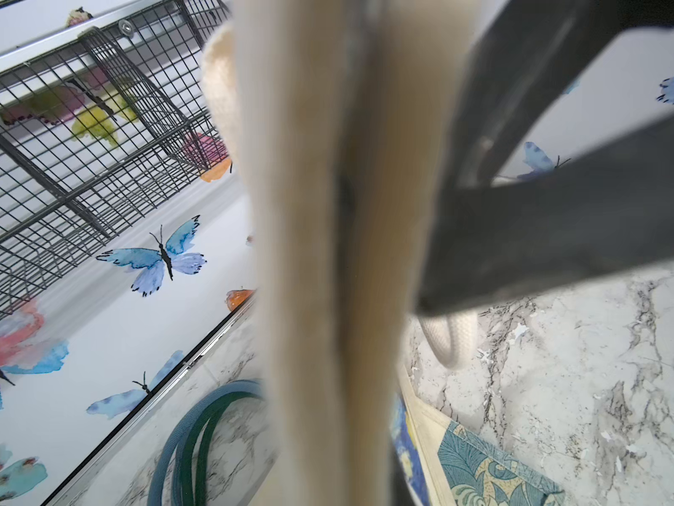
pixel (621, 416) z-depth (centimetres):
26.8
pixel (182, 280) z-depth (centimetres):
48.3
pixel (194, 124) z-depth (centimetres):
41.4
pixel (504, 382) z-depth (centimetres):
32.1
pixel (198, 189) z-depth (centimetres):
45.5
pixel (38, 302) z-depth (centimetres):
36.9
